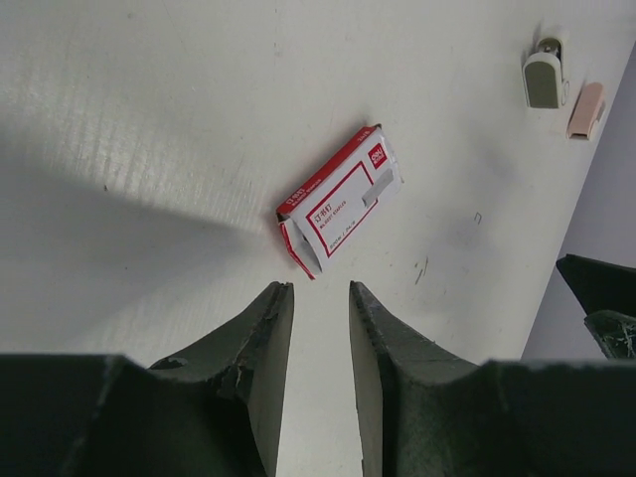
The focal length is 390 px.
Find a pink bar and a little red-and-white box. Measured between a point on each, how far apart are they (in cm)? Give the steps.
Pink bar: at (586, 109), depth ≈ 47.1 cm
Little red-and-white box: at (338, 204), depth ≈ 18.0 cm
Offset in the image plane ≈ 35.0 cm
Depth offset = 47.1 − 18.0 = 29.1 cm
Distance = √(offset in the image plane² + depth offset²) = √(35.0² + 29.1²) = 45.5 cm
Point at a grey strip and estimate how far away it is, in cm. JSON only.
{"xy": [376, 189], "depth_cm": 19.6}
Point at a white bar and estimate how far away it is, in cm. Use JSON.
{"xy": [544, 78], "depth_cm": 32.5}
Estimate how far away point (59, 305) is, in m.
0.120
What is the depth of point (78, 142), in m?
0.111
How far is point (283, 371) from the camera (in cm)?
12.4
